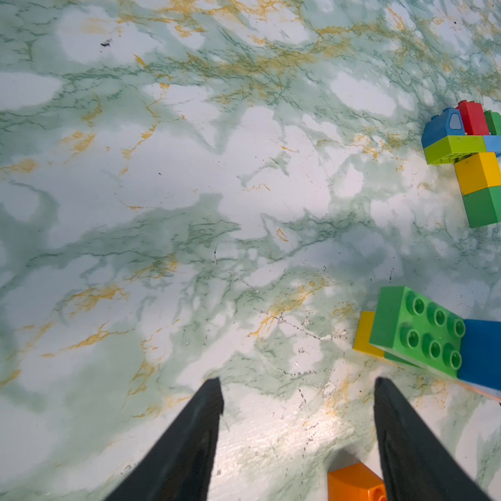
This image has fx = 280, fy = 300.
the green square at (x=417, y=331) span:
5.1cm
